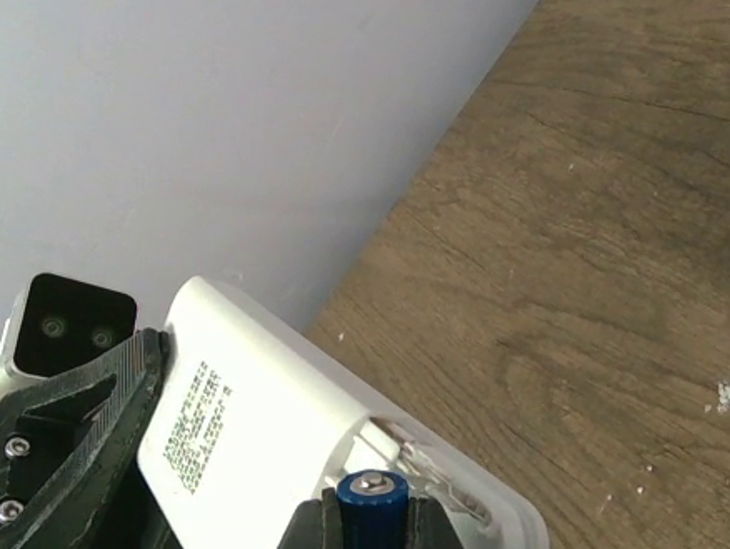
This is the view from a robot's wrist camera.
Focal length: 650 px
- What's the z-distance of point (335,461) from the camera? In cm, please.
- 11.3 cm.
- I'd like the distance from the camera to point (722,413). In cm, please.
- 30.6 cm.
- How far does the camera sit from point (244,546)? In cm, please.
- 12.3 cm.
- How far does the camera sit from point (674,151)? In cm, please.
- 40.1 cm.
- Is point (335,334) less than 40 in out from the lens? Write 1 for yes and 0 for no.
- 1
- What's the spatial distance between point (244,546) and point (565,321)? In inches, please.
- 12.3 in.
